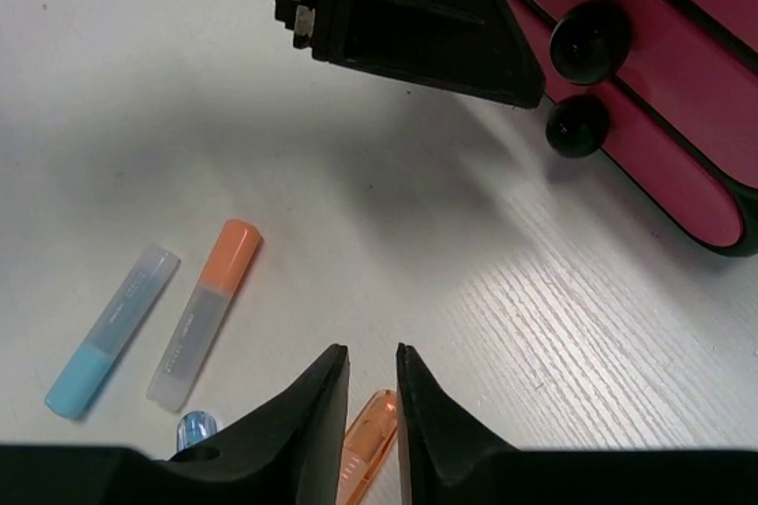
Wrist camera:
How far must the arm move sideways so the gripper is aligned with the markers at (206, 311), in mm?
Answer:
Roughly 106 mm left.
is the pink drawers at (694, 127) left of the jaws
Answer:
Nope.
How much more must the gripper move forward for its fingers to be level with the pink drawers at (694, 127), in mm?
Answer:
Roughly 101 mm.
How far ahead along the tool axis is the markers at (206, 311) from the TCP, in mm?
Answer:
112 mm forward.
